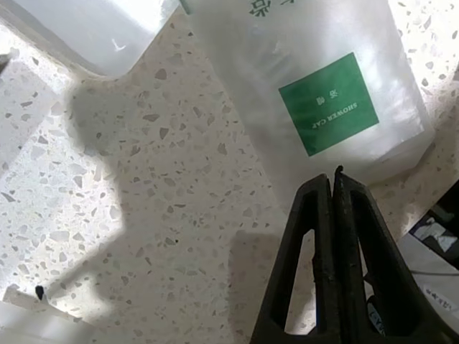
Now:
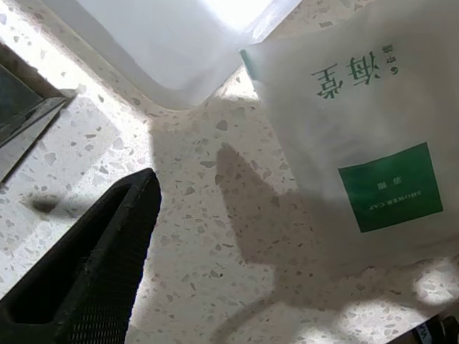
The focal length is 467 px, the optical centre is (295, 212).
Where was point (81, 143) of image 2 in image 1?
[17, 114]
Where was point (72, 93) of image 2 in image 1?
[4, 59]
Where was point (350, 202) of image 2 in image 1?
[294, 123]
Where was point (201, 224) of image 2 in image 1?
[150, 185]
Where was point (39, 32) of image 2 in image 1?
out of view
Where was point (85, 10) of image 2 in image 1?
out of view
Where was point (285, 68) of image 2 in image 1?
out of view
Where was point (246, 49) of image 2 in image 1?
out of view
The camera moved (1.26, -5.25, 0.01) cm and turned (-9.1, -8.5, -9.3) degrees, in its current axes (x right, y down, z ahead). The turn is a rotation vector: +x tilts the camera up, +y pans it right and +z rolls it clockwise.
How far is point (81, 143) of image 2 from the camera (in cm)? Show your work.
In image 1: (17, 114)
Lens distortion: small
Without the rotation = (17, 114) rotated by (9.1, 8.5, 9.3) degrees = (116, 5)
Parallax in y = 5 − 143 = -138 px
Pixels from centre = 5 − 212 = -207 px
Depth = (focal length × move down − pixels from centre × move ahead) ÷ parallax = (467 × (-5.25) − (-207) × 0.01) ÷ (-138) = (-2451.75 − (-2.07)) ÷ (-138) = -2449.68 ÷ (-138) = 17.8 cm
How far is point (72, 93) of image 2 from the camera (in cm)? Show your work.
In image 1: (4, 59)
Lens distortion: small
Without the rotation = (4, 59) rotated by (9.1, 8.5, 9.3) degrees = (109, -54)
Parallax in y = -54 − 93 = -147 px
Pixels from centre = -54 − 212 = -266 px
Depth = (focal length × move down − pixels from centre × move ahead) ÷ parallax = (467 × (-5.25) − (-266) × 0.01) ÷ (-147) = (-2451.75 − (-2.66)) ÷ (-147) = -2449.09 ÷ (-147) = 16.7 cm
